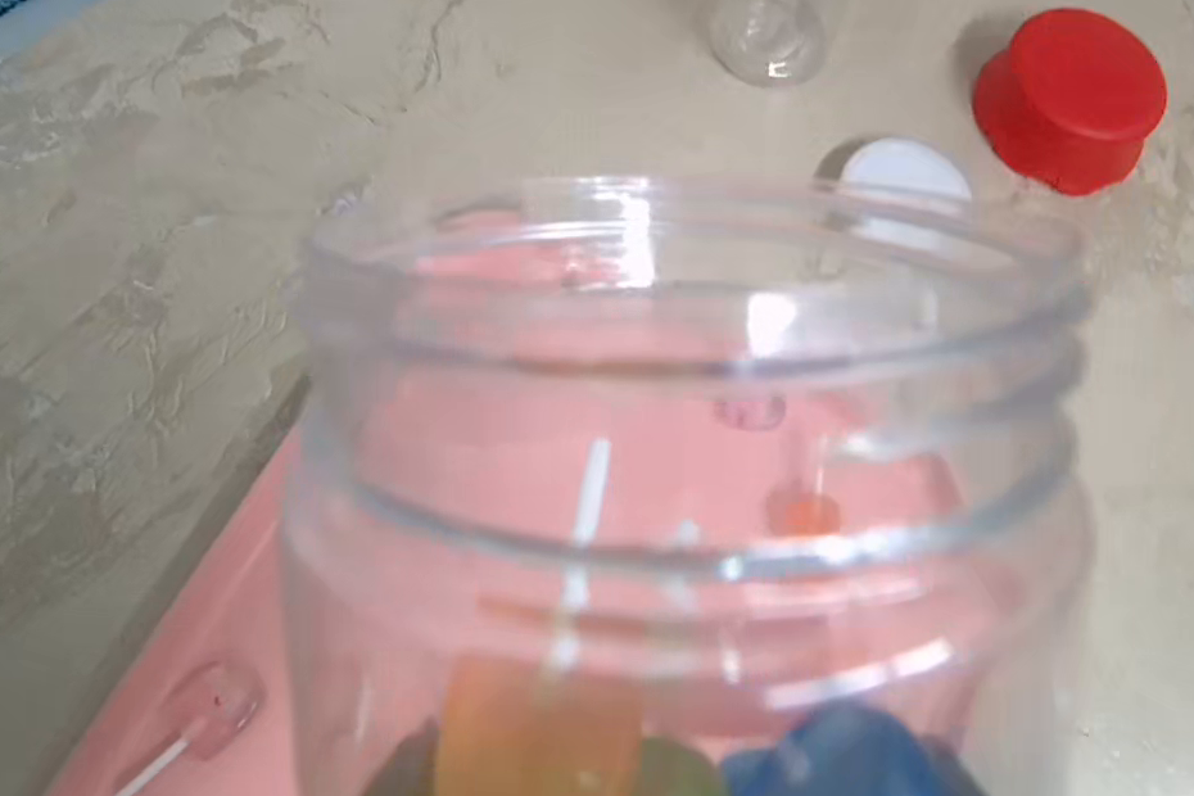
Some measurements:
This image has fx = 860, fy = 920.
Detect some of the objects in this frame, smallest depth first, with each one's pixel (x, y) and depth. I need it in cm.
- red plastic cap: [1072, 103]; 33.5 cm
- white round lid: [894, 163]; 33.6 cm

